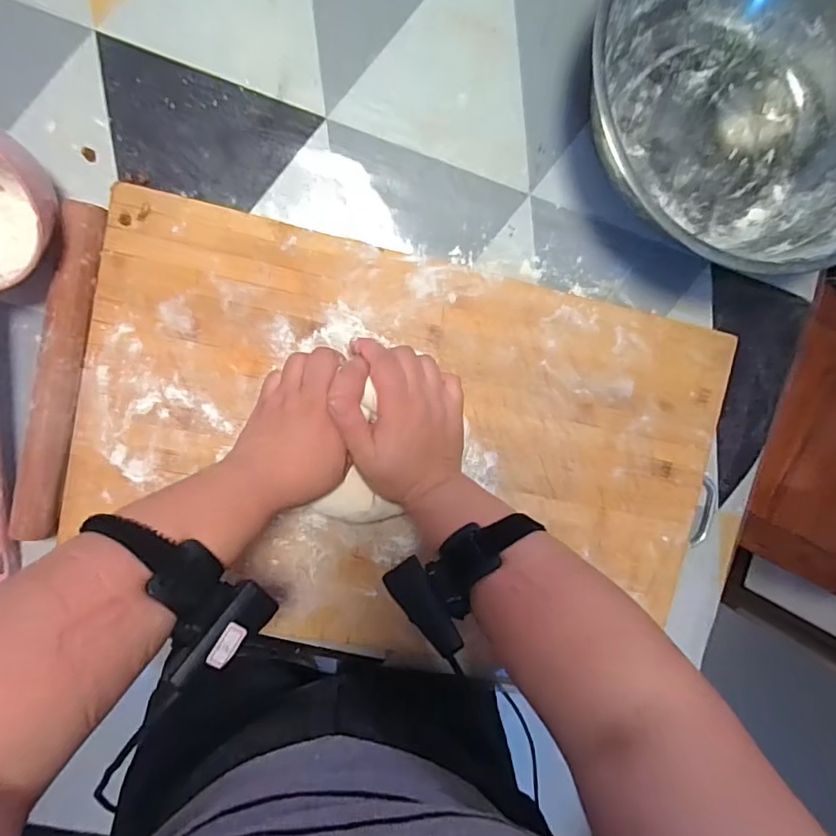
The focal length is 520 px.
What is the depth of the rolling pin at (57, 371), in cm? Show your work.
Edge pixels: (86, 204), (29, 540)
Real size ≈ 26.7 cm
Apparent size = √((86 - 29)² + (540 - 204)²) = 341 px
Depth = focal length × real size / apparent size = 520 × 26.7 / 341 = 40.7 cm
